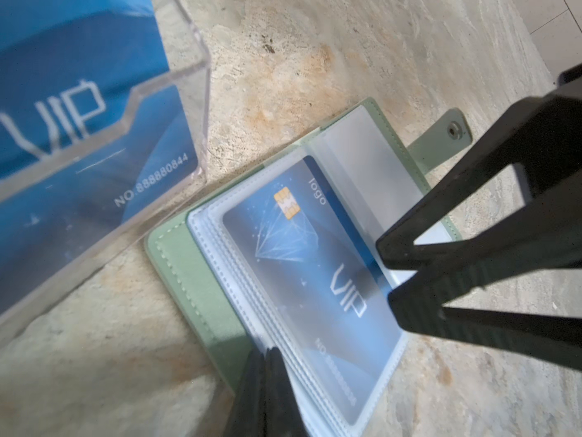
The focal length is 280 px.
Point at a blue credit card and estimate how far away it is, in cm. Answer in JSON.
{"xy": [292, 230], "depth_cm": 11.0}
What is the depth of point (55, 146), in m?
0.064
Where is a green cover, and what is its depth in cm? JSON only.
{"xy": [171, 247], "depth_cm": 9.0}
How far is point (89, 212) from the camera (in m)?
0.075
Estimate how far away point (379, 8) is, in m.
0.231
